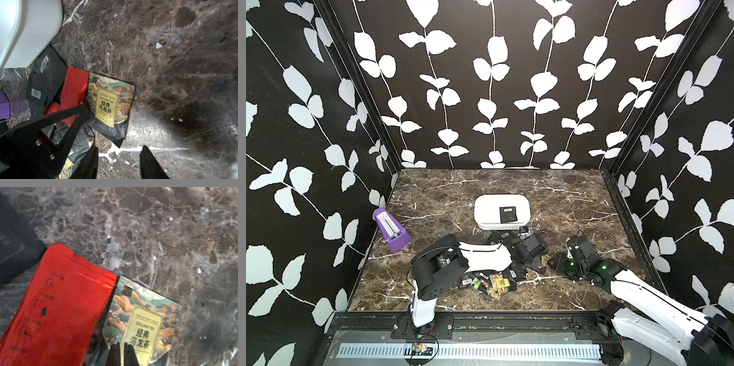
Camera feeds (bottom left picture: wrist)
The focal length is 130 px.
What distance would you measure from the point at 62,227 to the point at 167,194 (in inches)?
4.25

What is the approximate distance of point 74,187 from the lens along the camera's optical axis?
0.102 metres

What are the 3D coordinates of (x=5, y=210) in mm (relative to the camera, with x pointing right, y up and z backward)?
(-69, 38, -84)

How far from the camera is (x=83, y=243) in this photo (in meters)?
0.105

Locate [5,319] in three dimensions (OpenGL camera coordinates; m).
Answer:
(-0.073, -0.026, -0.089)

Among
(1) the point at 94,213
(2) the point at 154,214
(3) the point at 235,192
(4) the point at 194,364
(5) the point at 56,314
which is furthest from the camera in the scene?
(3) the point at 235,192

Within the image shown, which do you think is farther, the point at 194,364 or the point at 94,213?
the point at 194,364

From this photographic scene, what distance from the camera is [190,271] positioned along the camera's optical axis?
14.8cm

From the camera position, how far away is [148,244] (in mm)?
127

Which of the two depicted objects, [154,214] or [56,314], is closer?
[56,314]

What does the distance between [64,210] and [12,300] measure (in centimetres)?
6.8

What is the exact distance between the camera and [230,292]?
0.177 m

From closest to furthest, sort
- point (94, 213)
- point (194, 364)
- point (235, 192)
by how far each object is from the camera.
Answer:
point (94, 213)
point (194, 364)
point (235, 192)

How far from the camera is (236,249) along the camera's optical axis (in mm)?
180

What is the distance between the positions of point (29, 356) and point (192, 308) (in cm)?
15.6

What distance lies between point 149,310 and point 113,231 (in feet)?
0.247

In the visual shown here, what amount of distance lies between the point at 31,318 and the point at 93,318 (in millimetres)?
38

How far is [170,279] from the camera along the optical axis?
137 millimetres

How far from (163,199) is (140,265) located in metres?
0.069

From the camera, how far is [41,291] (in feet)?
0.278

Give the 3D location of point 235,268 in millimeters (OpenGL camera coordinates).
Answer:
(168, 11, -180)

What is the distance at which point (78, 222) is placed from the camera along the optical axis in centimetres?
10.3

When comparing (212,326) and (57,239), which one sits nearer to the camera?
(57,239)
